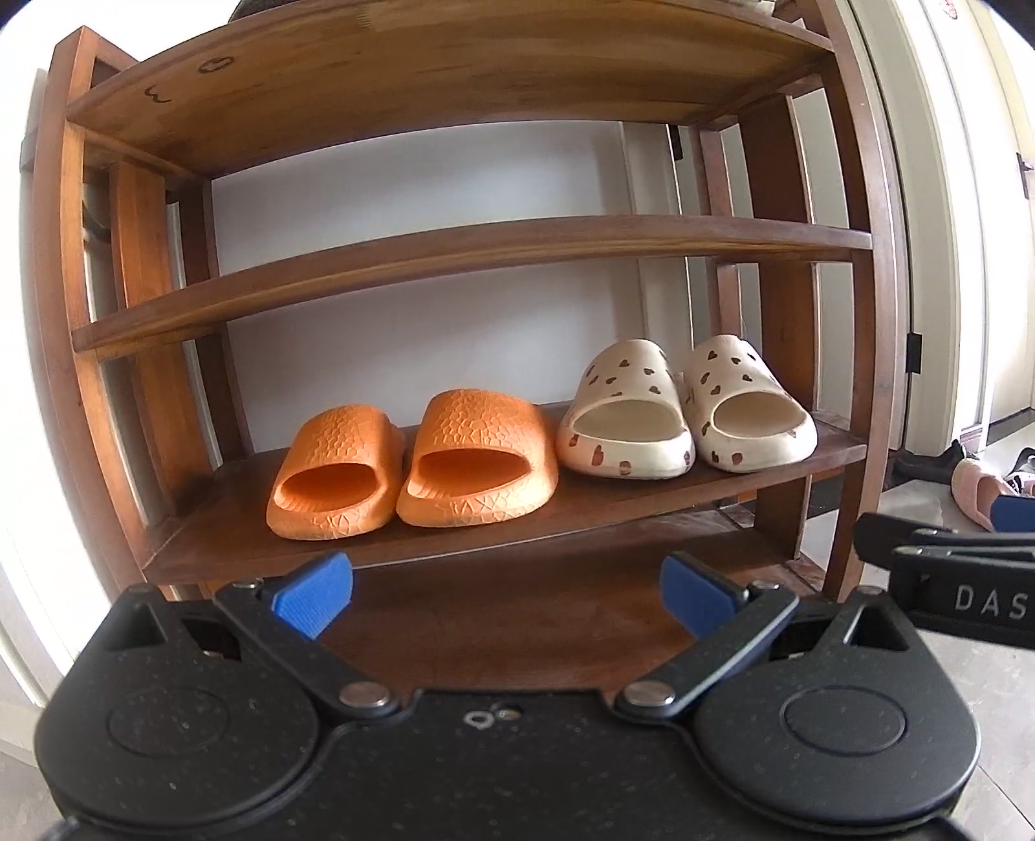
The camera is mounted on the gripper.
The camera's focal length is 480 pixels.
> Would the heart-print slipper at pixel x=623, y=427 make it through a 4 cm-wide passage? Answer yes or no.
no
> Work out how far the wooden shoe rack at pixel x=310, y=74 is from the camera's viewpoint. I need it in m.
The wooden shoe rack at pixel x=310, y=74 sits about 0.270 m away.
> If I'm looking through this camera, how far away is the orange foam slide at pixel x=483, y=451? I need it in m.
Looks like 0.335 m.
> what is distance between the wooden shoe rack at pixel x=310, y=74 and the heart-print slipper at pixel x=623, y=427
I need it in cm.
It comes to 38.0 cm.
